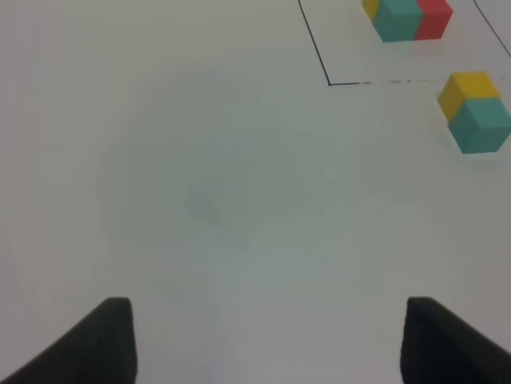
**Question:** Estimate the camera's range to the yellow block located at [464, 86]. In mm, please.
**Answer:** Its depth is about 489 mm.

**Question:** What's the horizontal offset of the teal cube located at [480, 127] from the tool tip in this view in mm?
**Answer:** For the teal cube located at [480, 127]: 204 mm right.

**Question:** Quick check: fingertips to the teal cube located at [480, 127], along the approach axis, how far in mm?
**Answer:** 341 mm more.

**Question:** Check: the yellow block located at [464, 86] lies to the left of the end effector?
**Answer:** No.

